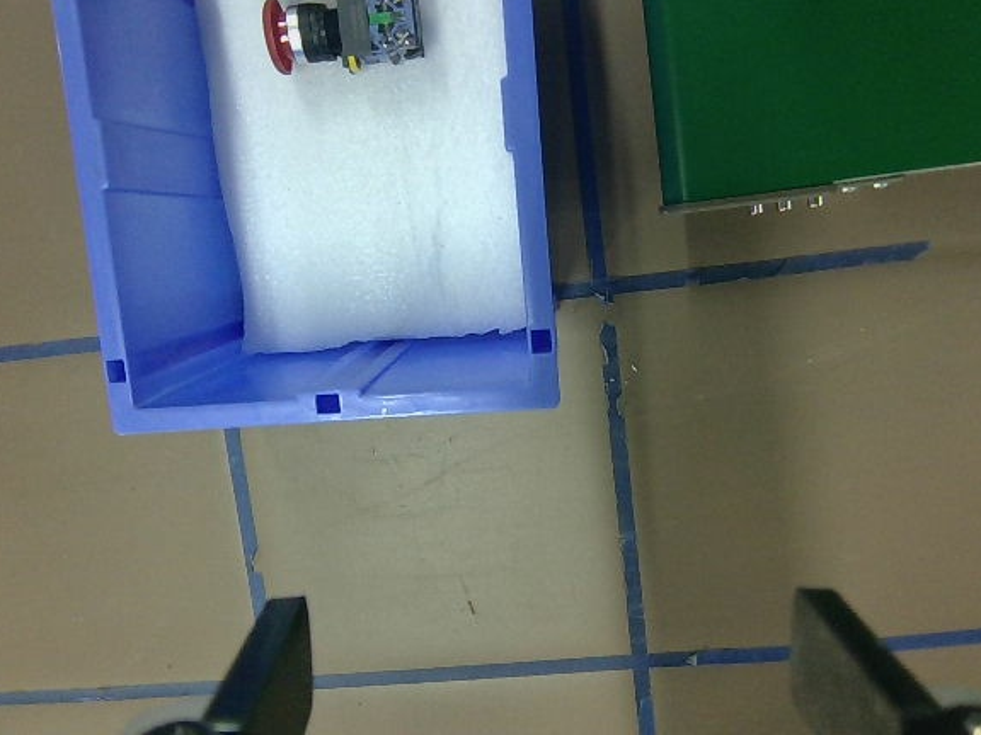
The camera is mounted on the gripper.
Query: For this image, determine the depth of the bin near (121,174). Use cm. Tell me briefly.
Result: Roughly 36 cm from the viewpoint.
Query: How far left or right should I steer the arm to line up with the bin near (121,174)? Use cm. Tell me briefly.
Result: 18 cm left, more or less.
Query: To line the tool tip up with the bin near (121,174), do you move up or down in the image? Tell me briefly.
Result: Shift up.
